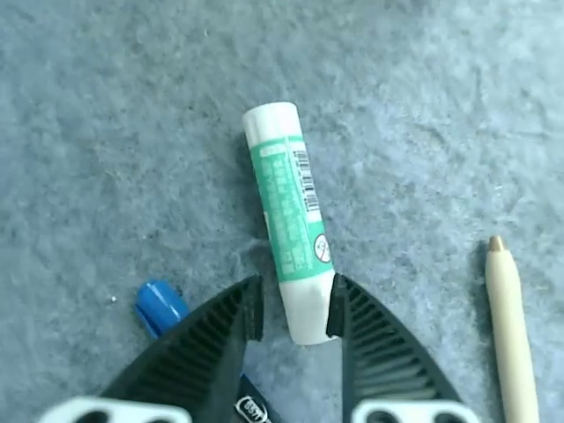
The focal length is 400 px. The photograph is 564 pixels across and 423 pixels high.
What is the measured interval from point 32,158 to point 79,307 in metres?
0.058

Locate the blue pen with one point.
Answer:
(159, 306)

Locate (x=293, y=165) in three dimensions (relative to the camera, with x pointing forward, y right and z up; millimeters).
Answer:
(132, 0, 16)

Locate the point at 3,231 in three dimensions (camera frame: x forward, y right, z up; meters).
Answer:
(0.145, -0.105, -0.007)

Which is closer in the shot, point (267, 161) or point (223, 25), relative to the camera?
point (267, 161)

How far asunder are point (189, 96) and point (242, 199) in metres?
0.044

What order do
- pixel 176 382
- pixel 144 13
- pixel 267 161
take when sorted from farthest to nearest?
1. pixel 144 13
2. pixel 267 161
3. pixel 176 382

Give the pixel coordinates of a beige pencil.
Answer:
(509, 327)

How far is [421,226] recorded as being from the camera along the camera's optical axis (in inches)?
5.92

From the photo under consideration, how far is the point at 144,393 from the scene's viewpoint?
3.12 inches

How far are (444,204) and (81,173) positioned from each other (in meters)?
0.136

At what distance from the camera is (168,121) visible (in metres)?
0.150

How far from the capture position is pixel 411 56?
0.155 m

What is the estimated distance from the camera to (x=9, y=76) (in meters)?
0.150

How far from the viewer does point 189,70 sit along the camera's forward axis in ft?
0.499

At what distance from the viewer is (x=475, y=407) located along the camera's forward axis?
0.146 metres

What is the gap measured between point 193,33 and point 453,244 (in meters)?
0.128

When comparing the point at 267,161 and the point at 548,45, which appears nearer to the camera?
the point at 267,161

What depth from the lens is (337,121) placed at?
0.500ft

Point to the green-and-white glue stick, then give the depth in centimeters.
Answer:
[290, 237], 13.1 centimeters
